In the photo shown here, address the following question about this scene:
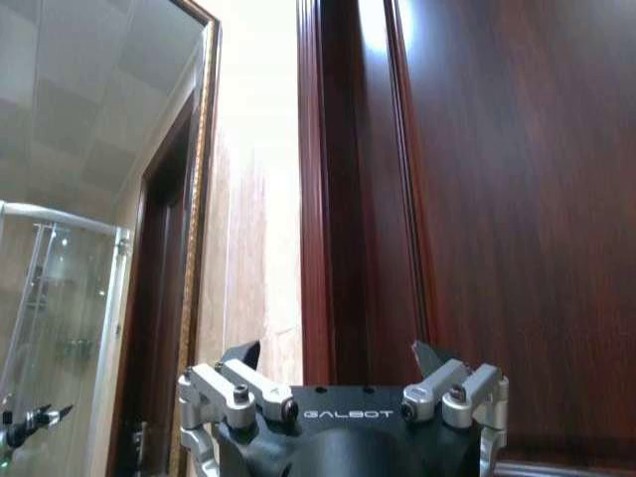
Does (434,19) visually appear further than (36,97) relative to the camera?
No

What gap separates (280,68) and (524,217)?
747 millimetres

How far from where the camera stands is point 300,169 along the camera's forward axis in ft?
2.53

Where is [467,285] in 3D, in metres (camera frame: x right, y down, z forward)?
(0.250, 0.055, 0.550)

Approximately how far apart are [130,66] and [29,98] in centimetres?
39.8

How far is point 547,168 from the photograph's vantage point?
0.49 m

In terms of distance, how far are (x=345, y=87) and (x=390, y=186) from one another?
0.26m

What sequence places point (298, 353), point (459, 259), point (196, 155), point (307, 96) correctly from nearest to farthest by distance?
point (459, 259)
point (298, 353)
point (307, 96)
point (196, 155)

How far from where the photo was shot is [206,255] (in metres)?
0.97

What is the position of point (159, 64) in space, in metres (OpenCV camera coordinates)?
(-0.766, -0.633, 1.518)

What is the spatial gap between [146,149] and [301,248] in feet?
5.22

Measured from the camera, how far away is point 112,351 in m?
1.77

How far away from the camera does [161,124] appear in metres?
1.75

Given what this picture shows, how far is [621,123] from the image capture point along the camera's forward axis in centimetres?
43.3

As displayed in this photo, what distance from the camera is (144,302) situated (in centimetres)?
174.1

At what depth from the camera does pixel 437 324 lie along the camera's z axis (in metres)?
0.58

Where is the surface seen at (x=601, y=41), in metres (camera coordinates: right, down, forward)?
(0.406, -0.219, 0.467)

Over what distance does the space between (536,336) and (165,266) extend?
1724mm

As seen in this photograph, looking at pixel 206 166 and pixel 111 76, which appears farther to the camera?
pixel 111 76

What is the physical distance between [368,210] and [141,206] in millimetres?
1595

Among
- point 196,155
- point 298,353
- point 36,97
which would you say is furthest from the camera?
point 36,97

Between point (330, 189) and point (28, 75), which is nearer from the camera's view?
point (330, 189)

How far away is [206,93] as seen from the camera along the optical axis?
3.473 feet
